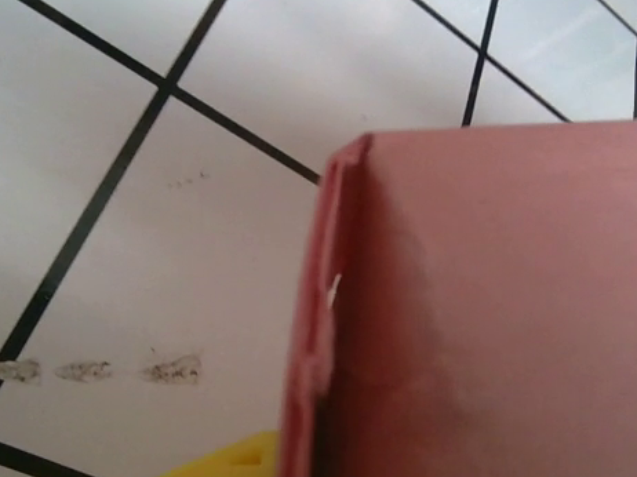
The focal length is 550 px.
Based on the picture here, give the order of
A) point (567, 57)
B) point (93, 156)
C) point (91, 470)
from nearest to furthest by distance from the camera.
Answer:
point (91, 470) < point (93, 156) < point (567, 57)

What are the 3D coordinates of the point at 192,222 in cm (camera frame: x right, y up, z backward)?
(-3.4, 0.4, -14.4)

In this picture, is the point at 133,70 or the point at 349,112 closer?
the point at 133,70

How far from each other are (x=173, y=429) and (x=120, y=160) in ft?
0.23

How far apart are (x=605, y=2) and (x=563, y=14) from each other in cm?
4.8

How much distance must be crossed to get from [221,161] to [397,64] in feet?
0.28

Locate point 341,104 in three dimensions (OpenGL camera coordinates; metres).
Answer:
(0.007, 0.045, -0.184)

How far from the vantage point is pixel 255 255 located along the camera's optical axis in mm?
150

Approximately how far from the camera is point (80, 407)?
11.7 cm

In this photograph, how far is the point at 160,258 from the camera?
0.448 feet

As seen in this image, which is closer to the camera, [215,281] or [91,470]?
[91,470]

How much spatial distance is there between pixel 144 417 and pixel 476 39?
19.8 centimetres

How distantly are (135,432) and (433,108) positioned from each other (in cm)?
15.2

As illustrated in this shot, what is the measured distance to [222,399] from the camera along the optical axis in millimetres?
134

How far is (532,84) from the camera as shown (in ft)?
0.81

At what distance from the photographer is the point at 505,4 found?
25.3 cm

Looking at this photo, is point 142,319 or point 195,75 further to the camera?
point 195,75

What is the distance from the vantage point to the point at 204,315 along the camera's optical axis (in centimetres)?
13.8

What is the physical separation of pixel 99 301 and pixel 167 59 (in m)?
0.07

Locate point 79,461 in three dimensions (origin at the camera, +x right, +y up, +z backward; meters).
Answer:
(-0.052, -0.048, -0.114)

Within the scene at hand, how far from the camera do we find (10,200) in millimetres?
123

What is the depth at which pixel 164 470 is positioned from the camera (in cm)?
12.2

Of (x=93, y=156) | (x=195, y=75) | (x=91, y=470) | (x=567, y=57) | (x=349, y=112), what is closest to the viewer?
(x=91, y=470)
